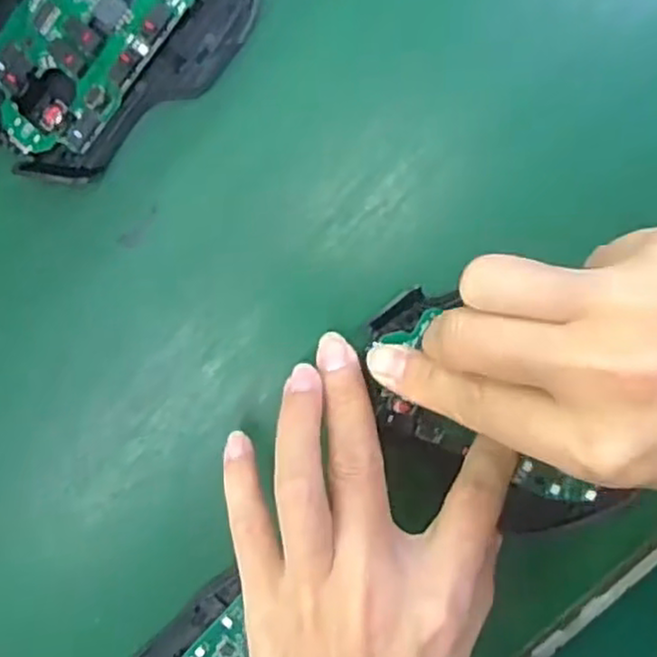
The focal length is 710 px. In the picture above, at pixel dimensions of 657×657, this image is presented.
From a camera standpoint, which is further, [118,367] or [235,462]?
[118,367]

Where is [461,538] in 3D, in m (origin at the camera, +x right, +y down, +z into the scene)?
(0.041, 0.067, 0.221)

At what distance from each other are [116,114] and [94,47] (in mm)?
21

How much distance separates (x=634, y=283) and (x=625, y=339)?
1.5cm

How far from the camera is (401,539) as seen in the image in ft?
0.732

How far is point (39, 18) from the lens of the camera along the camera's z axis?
0.823 ft

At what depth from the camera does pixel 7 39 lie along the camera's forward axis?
249 mm

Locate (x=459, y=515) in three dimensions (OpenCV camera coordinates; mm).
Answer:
(42, 61, 228)

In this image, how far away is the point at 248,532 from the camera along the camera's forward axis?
0.228 meters

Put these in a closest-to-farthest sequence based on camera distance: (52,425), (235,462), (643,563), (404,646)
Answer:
(404,646) → (235,462) → (643,563) → (52,425)

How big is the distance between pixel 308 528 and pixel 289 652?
0.129 feet

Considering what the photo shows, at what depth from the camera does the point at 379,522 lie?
0.221 m

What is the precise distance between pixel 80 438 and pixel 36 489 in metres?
0.105

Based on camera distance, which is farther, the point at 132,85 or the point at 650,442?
the point at 132,85

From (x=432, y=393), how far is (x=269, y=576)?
79 mm

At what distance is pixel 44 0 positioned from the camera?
25.1 centimetres

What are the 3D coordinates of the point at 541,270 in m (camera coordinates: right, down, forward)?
(0.055, -0.014, 0.194)

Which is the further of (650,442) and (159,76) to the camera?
(159,76)

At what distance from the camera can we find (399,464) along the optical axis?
0.873 feet

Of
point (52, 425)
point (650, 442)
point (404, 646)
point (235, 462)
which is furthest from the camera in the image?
point (52, 425)

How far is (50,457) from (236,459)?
2.752 ft

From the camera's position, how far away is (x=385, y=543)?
217 mm

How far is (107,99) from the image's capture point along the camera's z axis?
25.0 cm
